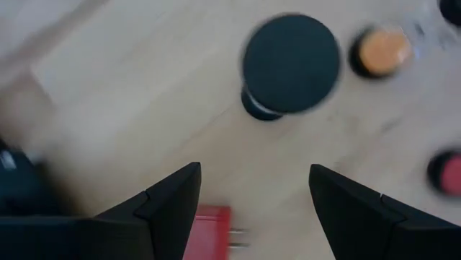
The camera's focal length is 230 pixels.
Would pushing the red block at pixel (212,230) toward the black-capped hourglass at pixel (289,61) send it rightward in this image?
yes

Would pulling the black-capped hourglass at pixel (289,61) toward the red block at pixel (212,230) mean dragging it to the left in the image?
yes

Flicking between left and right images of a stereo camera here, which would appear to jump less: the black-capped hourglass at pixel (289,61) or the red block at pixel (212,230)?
the red block

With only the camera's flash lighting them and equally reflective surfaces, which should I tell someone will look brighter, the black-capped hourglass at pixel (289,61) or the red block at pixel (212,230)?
the black-capped hourglass

